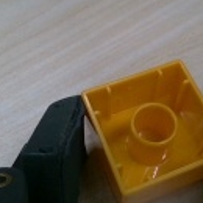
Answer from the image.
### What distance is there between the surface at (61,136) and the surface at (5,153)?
About 4.3 cm apart.

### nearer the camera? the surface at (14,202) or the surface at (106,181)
The surface at (14,202), I think.

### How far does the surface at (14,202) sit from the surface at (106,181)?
It comes to 3.6 cm.

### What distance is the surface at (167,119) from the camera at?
Close to 9.1 cm.

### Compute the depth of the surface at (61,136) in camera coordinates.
It's 7.7 cm away.

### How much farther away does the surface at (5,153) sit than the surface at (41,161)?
Approximately 4.2 cm.

